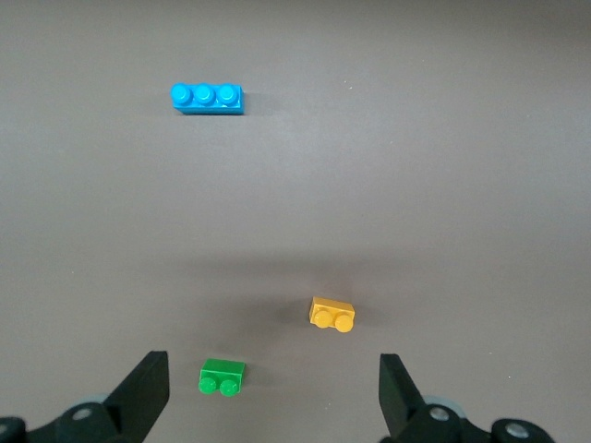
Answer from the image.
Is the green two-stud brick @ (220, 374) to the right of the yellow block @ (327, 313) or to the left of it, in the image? left
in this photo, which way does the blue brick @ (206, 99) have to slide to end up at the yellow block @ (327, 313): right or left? right
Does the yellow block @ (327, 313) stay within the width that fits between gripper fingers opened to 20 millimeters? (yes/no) no
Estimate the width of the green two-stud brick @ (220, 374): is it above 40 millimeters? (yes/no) yes
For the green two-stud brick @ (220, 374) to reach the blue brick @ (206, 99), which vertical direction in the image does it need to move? up
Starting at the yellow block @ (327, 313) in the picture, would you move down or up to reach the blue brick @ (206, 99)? up
